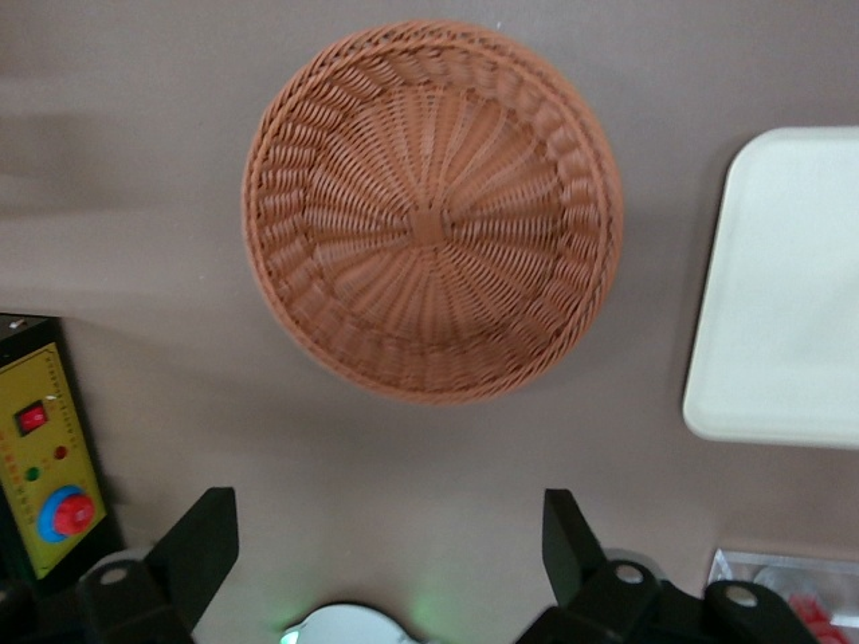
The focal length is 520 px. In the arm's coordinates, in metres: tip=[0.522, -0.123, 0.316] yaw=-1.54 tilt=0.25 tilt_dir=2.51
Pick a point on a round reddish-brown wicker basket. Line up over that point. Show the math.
Round reddish-brown wicker basket: pixel (434, 208)
Where the gripper would land: (471, 265)
Offset right in the image ≈ -0.031 m
Offset up in the image ≈ 0.048 m
Image right, in the arm's axes = (cos(yaw), sin(yaw)) = (cos(-1.54), sin(-1.54)) = (0.031, -1.000)
Image up, in the arm's axes = (-sin(yaw), cos(yaw)) = (1.000, 0.031)
Move = offset right × image right + offset up × image up = -0.031 × (0.031, -1.000) + 0.048 × (1.000, 0.031) = (0.047, 0.032) m
Target = tip + move = (0.522, -0.123) + (0.047, 0.032) = (0.569, -0.091) m
Length of the move = √(0.047² + 0.032²) = 0.057 m
Lined up before moving (within 0.02 m)? 0.057 ≥ 0.02, so no
